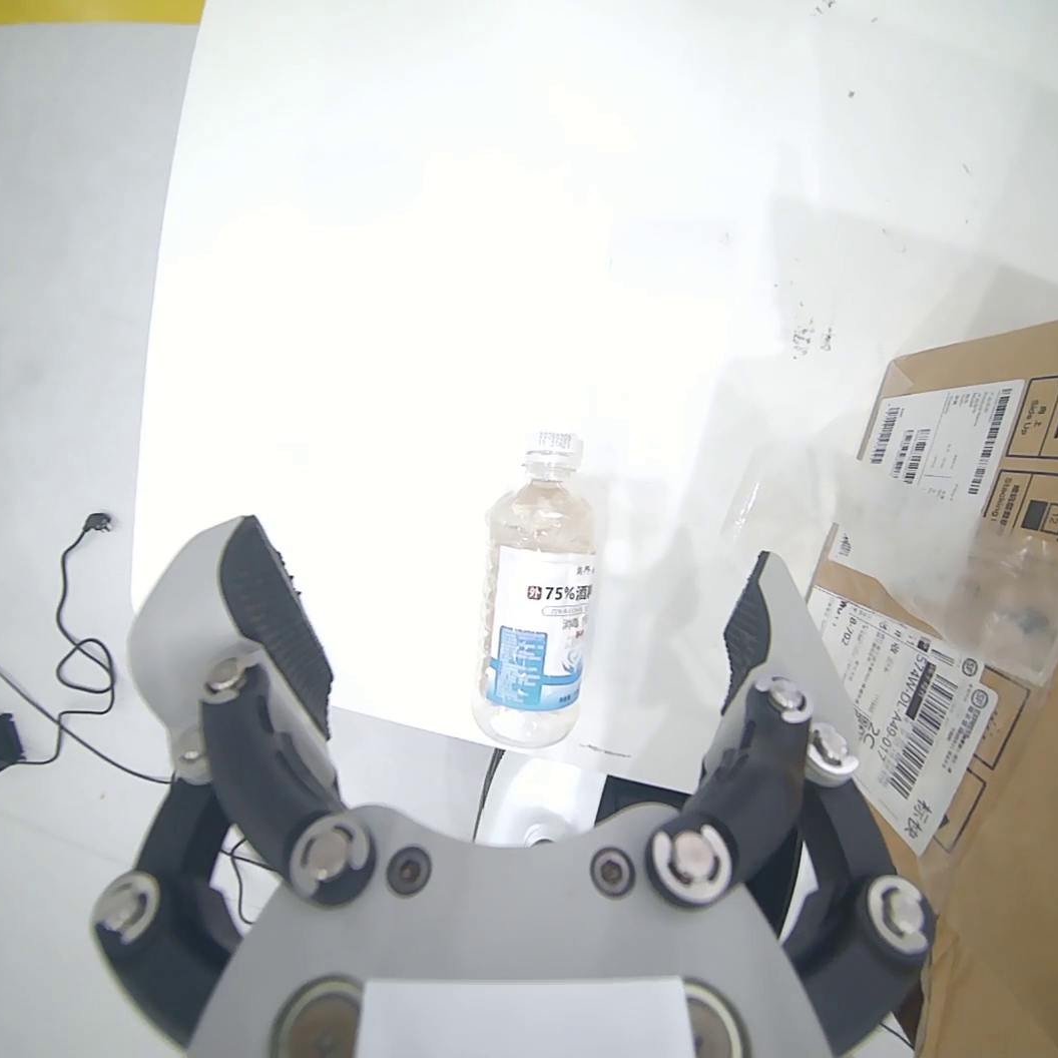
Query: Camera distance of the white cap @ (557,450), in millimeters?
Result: 261 mm
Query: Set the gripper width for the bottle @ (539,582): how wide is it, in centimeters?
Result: 5.8 cm
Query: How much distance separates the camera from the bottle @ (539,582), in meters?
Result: 0.254 m
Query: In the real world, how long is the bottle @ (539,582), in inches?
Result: 7.1 in
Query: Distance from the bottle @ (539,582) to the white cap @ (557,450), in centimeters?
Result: 7.2 cm
